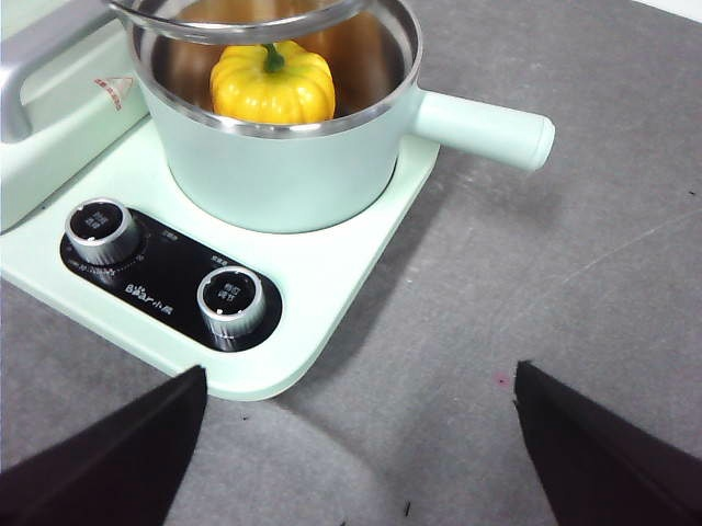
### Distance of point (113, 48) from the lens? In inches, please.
About 12.5in.

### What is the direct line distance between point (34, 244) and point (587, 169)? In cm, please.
About 41.8cm.

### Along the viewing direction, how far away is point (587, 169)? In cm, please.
About 43.4cm.

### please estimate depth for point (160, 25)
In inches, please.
About 9.1in.

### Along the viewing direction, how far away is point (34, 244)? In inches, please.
About 11.0in.

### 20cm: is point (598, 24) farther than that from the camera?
Yes.

